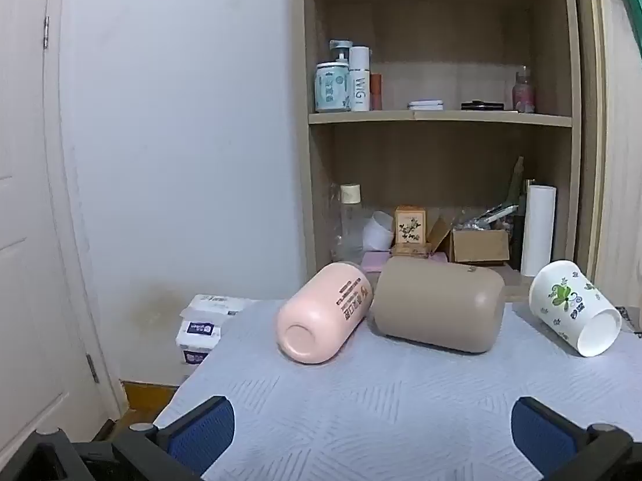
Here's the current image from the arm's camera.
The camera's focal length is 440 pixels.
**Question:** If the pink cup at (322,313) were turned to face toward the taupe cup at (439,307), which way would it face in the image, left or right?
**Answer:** right

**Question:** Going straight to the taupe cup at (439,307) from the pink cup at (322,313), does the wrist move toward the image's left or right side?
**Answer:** right

